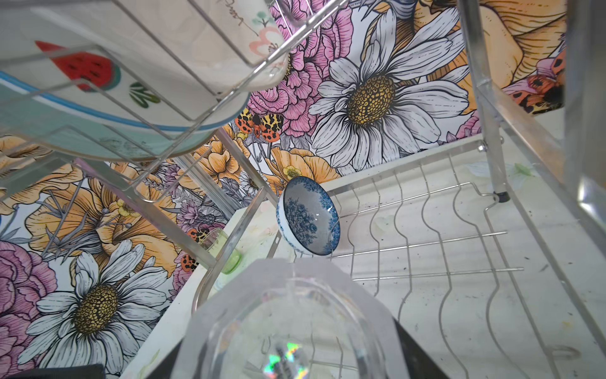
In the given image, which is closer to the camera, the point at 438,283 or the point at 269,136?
the point at 438,283

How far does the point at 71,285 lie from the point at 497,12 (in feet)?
3.164

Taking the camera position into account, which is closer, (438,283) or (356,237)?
(438,283)

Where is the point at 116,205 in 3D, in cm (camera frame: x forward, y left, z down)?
(60.7, 51.7, 1.3)

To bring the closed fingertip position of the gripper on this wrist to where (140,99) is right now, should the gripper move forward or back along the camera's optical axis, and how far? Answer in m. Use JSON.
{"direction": "forward", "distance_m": 0.046}

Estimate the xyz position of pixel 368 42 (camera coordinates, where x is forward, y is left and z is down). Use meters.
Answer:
(0.376, -0.126, -0.263)

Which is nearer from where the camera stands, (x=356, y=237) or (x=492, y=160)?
(x=492, y=160)

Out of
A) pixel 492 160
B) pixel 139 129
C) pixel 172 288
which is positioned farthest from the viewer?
pixel 172 288

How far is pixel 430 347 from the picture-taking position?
21.6 centimetres

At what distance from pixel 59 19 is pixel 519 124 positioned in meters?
0.244

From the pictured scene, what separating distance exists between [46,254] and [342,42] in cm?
77.8

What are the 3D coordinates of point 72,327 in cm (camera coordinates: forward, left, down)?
(50.2, 53.4, 27.9)

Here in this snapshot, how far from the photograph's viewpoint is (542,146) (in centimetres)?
12.7

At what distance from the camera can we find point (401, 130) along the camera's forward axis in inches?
17.81

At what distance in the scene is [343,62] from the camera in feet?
1.345

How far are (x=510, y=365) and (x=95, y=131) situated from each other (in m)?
0.348

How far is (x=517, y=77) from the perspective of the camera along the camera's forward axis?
13.32 inches

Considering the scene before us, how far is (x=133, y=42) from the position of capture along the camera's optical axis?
0.280 ft

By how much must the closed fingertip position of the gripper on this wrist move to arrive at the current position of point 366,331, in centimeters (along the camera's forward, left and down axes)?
(-2.8, -2.3, -1.2)

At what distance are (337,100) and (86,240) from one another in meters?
0.703

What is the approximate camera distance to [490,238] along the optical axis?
253mm

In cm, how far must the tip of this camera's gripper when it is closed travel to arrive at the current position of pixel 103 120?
14.0

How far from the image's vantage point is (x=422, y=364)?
0.205 feet

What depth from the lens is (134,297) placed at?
0.600 metres

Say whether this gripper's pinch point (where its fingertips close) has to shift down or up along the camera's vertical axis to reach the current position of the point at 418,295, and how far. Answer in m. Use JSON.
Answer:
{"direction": "down", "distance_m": 0.055}

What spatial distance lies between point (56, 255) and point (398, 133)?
833 mm

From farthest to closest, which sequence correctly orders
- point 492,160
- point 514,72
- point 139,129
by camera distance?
point 514,72
point 492,160
point 139,129
